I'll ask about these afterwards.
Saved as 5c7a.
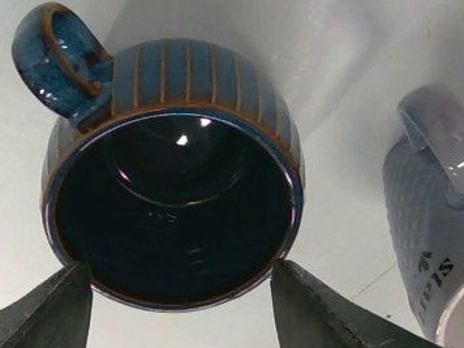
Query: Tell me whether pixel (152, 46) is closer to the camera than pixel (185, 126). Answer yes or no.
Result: Yes.
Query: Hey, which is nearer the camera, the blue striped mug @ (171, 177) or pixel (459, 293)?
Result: Pixel (459, 293).
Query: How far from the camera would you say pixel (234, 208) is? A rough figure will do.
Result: 0.19 m.
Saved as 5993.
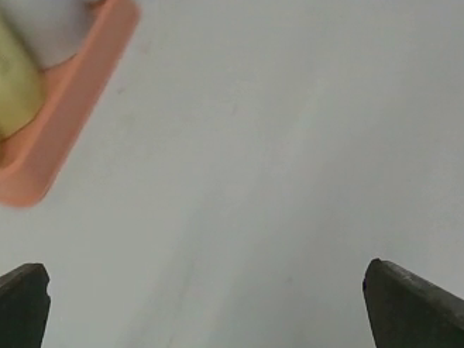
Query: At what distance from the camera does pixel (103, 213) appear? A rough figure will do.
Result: 0.41 m.
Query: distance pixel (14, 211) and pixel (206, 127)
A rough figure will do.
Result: 0.16 m.
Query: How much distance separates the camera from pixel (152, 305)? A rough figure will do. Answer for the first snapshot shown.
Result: 0.17 m.
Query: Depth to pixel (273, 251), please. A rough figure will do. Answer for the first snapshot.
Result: 0.16 m.
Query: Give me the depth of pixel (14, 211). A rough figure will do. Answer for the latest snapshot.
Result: 0.42 m.
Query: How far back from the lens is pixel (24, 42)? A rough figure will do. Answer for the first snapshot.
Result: 0.13 m.
